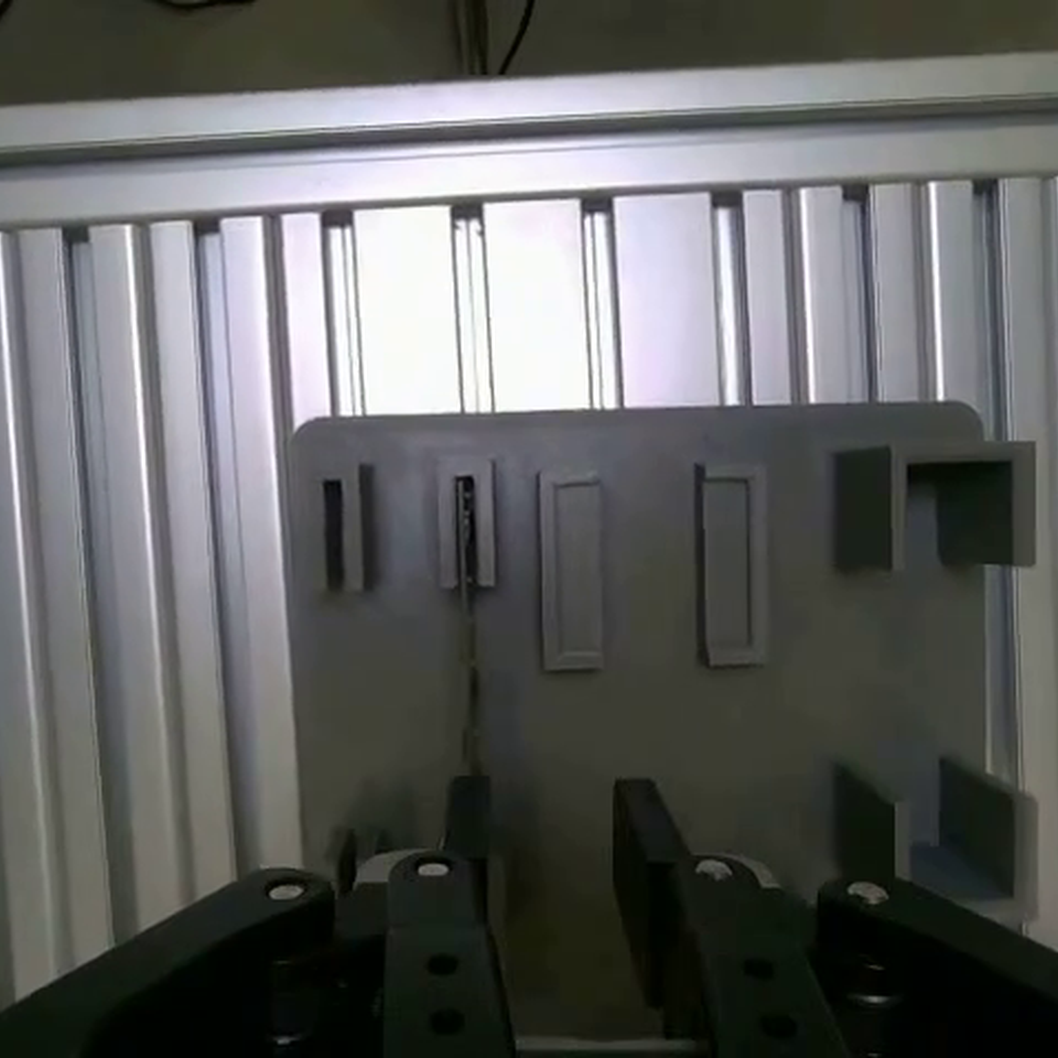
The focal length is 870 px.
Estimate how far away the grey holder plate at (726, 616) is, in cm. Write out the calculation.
True size ≈ 20.8 cm
Opposite edges: (299, 729), (984, 712)
Apparent size = √((984 − 299)² + (729 − 712)²) = 685 px
Depth = focal length × true size / apparent size = 870 × 20.8 / 685 = 26.4 cm
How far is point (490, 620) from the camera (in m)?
0.26
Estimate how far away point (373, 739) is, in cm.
26.1
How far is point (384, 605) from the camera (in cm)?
25.9
